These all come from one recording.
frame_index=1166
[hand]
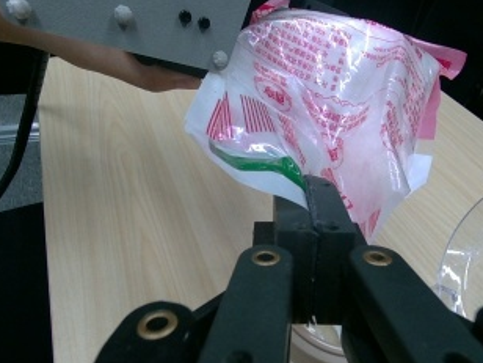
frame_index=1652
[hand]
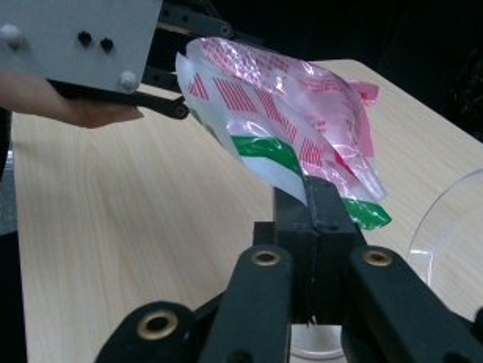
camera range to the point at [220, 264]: 28.9 centimetres
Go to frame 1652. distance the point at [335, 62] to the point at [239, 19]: 76.2 centimetres
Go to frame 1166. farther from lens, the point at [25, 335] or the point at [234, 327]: the point at [25, 335]
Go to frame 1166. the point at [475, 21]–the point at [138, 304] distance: 155.1 centimetres
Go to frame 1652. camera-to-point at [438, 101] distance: 145.6 centimetres
